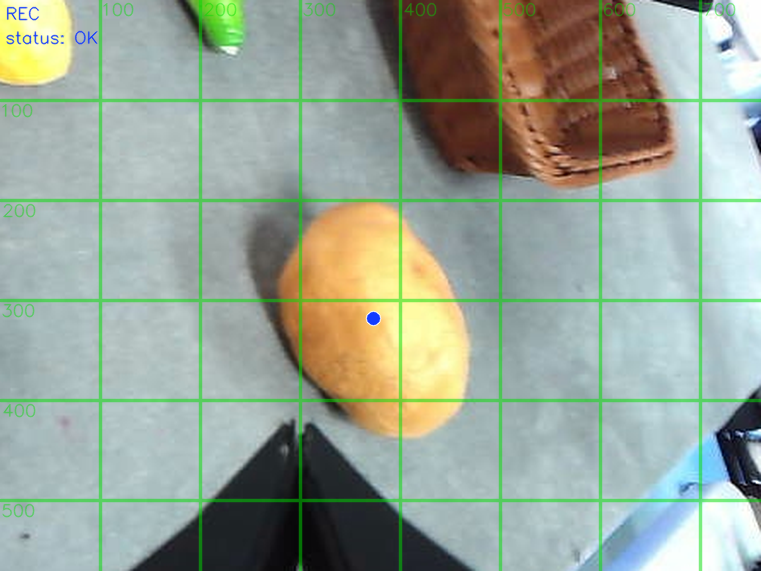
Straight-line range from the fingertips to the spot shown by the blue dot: 14cm.
